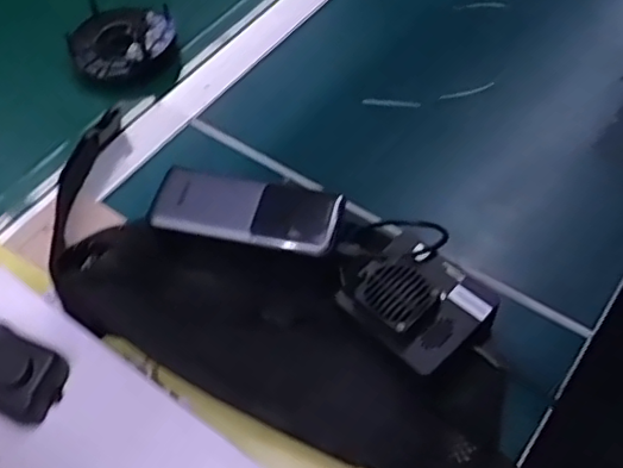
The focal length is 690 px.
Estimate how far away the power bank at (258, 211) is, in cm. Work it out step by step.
Edge pixels: (156, 195), (337, 227)
Physical size ≈ 12.5 cm
Apparent size = √((337 − 156)² + (227 − 195)²) = 184 px
Distance = focal length × physical size ÷ apparent size = 690 × 12.5 ÷ 184 = 46.9 cm
